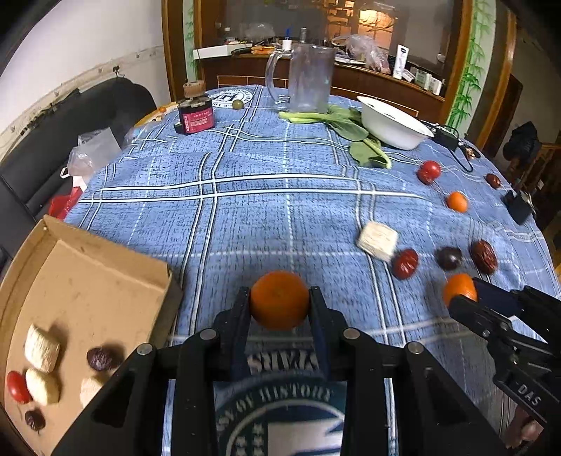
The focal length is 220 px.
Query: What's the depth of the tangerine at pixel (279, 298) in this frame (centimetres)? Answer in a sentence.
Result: From where the picture was taken, the tangerine at pixel (279, 298) is about 10.5 cm away.
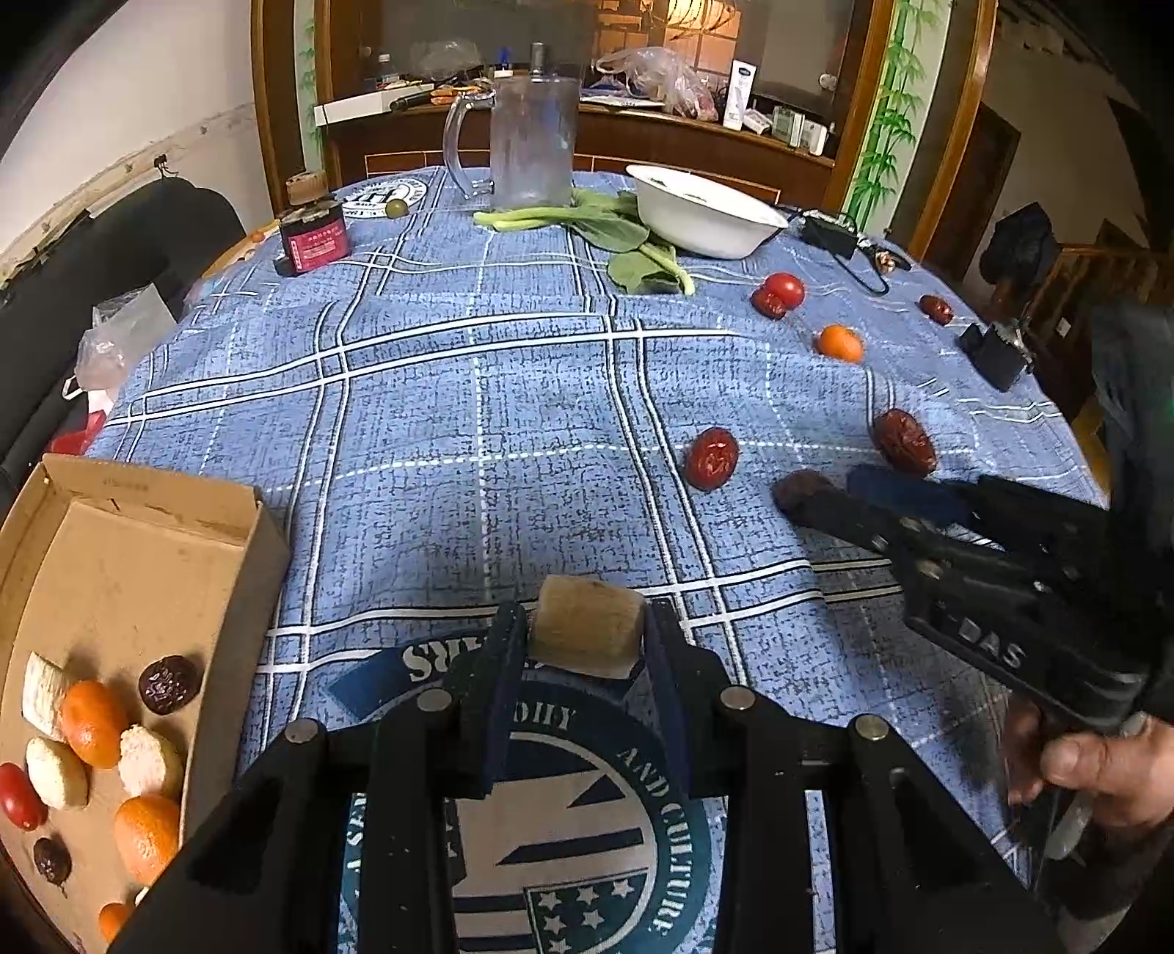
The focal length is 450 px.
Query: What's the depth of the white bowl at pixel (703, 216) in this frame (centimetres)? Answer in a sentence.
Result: From where the picture was taken, the white bowl at pixel (703, 216) is about 29.8 cm away.
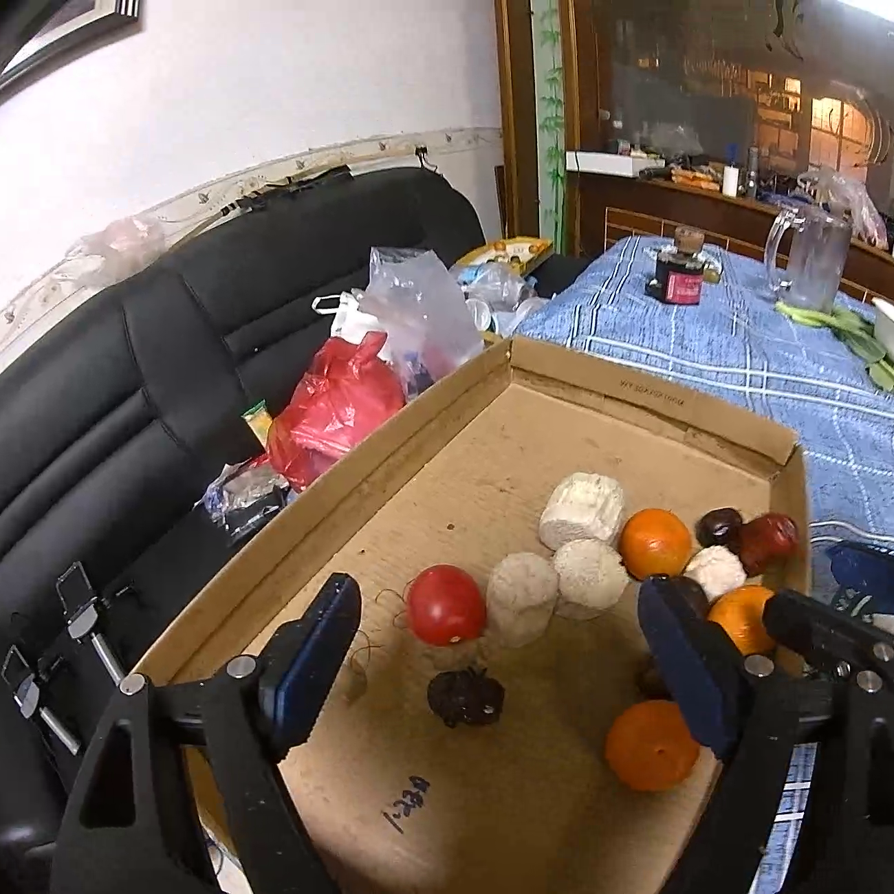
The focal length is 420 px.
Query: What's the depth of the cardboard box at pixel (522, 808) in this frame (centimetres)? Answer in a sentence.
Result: From where the picture was taken, the cardboard box at pixel (522, 808) is about 11.0 cm away.
